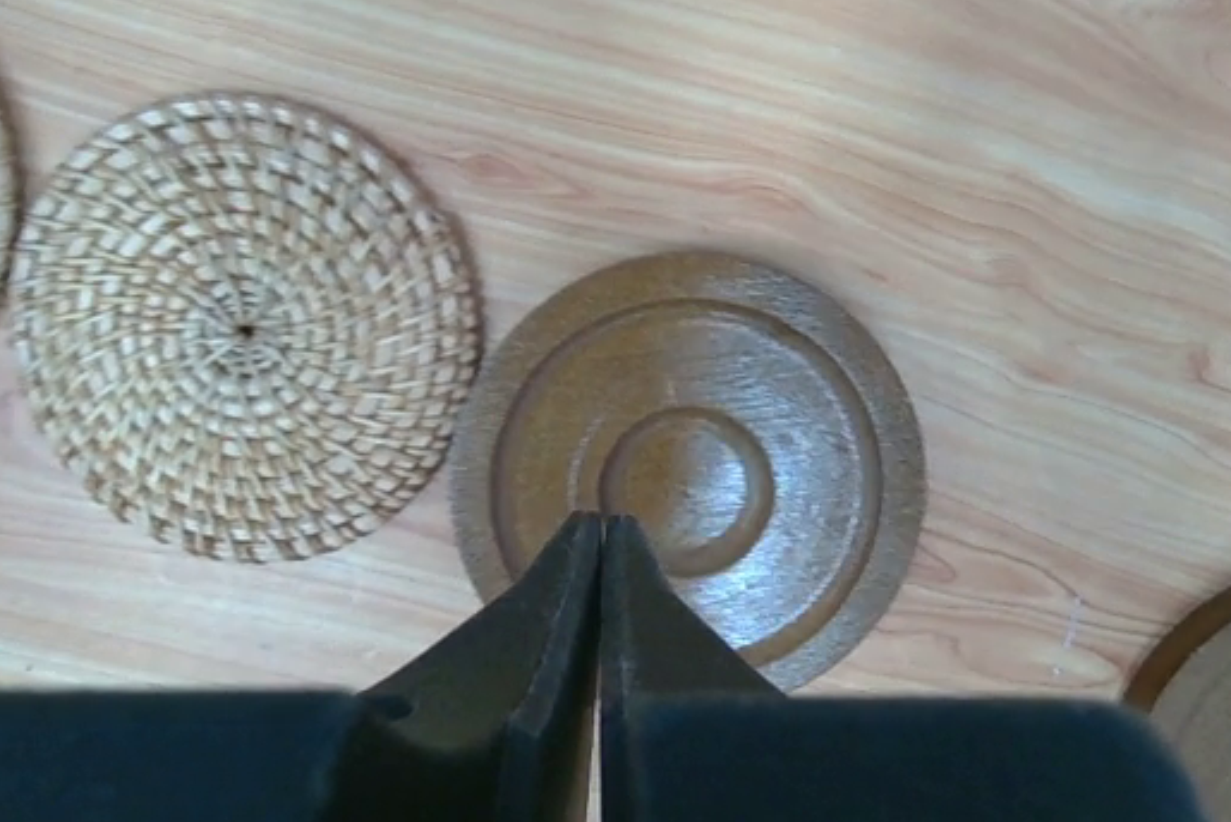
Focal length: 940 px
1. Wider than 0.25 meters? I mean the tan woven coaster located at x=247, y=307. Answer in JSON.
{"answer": false}
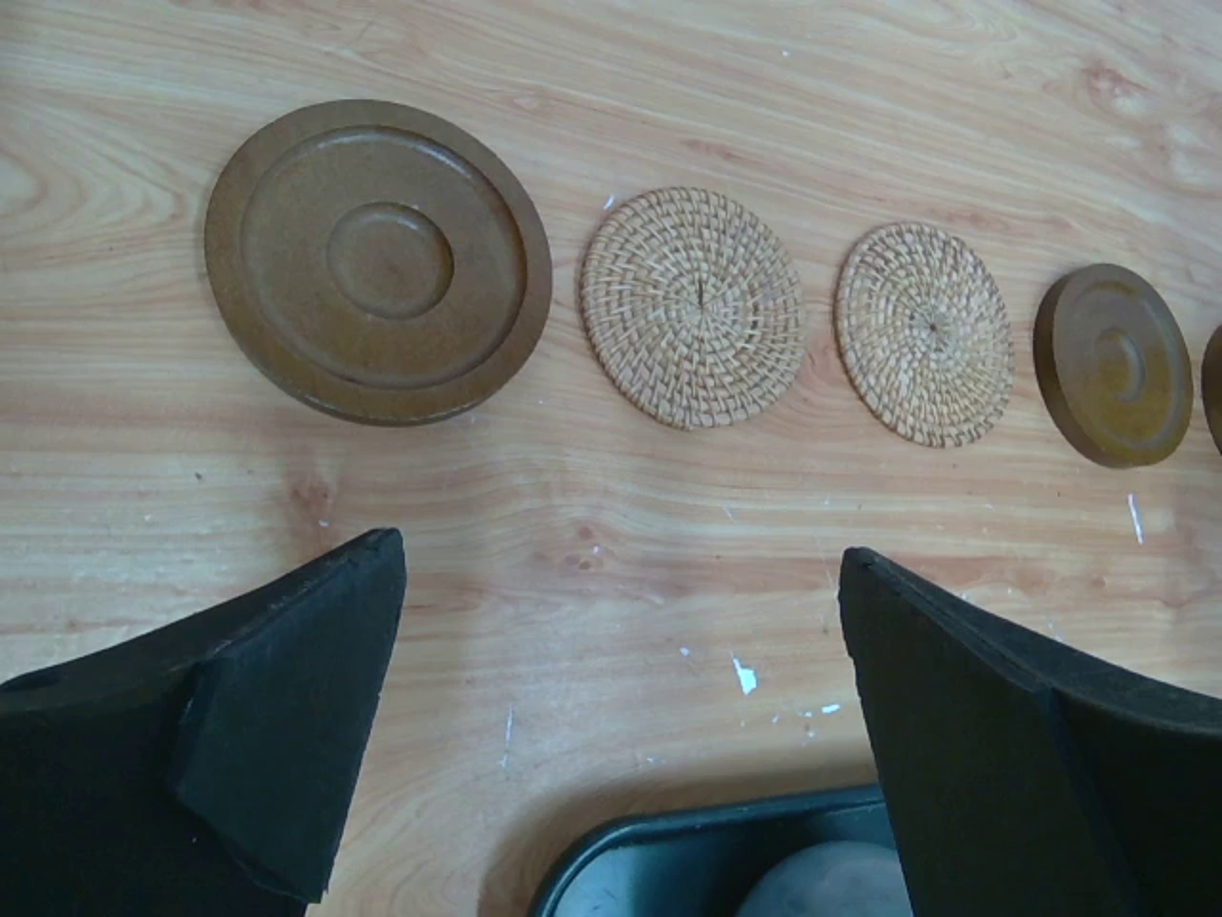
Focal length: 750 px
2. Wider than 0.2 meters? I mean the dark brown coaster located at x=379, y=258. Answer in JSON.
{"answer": false}
